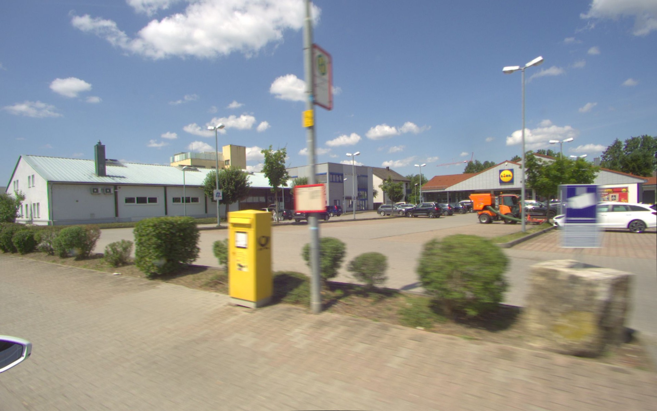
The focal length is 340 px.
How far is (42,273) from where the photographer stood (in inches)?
325

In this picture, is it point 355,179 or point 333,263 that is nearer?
point 333,263

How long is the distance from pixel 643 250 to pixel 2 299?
16642mm

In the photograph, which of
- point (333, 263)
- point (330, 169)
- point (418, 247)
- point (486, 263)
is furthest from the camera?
point (330, 169)

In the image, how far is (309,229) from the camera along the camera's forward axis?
21.8 meters

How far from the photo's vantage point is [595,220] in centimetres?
326

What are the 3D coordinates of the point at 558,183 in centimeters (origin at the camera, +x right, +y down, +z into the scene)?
(1325, -159, 1941)

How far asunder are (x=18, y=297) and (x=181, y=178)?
129 feet

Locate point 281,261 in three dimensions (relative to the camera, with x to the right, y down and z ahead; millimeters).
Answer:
(-1287, 1303, 9170)

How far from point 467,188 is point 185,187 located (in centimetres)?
4231

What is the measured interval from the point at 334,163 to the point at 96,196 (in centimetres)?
3922

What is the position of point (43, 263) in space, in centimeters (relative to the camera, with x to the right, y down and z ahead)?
(-828, 143, 976)

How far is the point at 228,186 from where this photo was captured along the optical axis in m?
39.2

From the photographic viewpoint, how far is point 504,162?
51.1m

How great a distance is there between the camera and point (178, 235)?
6.88m

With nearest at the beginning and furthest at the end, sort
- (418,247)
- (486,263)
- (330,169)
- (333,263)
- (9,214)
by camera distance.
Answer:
(486,263)
(333,263)
(418,247)
(9,214)
(330,169)

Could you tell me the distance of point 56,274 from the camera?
8016 millimetres

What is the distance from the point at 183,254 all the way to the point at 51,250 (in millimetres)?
6642

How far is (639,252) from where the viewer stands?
10.3 metres

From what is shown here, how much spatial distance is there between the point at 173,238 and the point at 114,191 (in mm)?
32889

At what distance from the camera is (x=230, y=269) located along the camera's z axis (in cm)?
549

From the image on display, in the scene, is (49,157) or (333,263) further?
(49,157)

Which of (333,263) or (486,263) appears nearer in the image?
(486,263)
